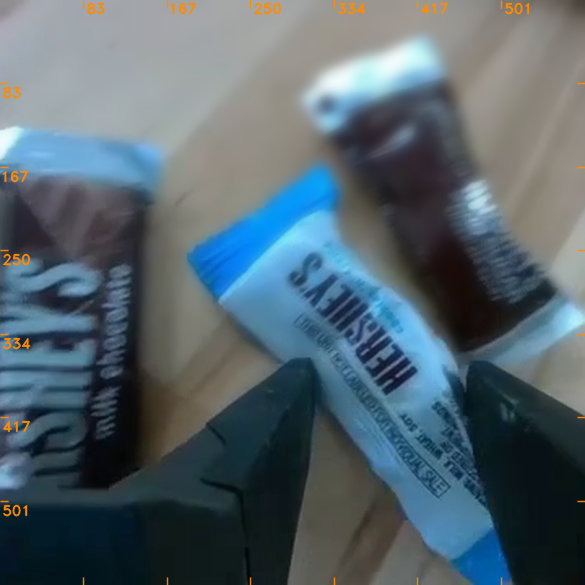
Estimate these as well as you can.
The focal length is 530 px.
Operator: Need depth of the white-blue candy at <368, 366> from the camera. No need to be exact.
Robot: approximately 0.10 metres
